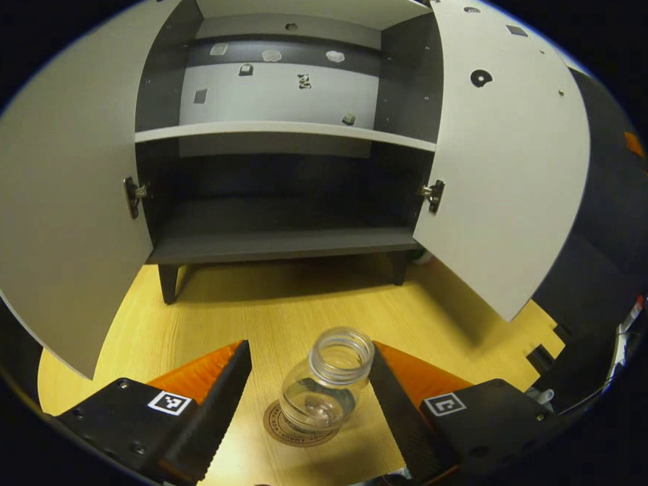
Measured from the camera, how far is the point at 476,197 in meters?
0.254

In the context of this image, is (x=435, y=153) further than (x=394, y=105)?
No

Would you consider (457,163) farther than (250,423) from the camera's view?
Yes

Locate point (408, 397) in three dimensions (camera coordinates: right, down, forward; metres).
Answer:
(0.038, 0.076, 0.077)

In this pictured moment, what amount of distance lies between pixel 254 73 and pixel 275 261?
49.1 centimetres

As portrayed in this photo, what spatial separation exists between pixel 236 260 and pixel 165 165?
0.806ft

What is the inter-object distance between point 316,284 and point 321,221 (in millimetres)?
134

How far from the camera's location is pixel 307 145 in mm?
492

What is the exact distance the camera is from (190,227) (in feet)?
1.115

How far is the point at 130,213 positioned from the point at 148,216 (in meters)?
0.055

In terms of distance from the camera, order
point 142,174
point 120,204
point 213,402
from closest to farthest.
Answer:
point 213,402, point 120,204, point 142,174

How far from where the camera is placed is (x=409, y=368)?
0.106m

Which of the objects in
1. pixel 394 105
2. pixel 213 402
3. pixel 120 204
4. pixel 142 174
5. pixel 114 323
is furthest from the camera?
pixel 394 105

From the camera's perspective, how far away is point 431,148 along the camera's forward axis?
0.307 metres

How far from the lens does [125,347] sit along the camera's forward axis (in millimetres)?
236

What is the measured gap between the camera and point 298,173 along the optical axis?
20.46 inches

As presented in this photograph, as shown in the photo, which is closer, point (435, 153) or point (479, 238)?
point (479, 238)

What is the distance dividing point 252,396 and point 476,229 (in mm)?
371

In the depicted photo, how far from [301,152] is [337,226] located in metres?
0.238

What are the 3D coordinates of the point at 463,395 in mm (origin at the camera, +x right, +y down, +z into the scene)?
(60, 71, 65)

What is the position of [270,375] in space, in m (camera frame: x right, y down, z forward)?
(-0.068, 0.197, 0.259)

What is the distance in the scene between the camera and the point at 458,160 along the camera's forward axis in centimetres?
27.3

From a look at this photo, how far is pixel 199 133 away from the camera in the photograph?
0.214 m
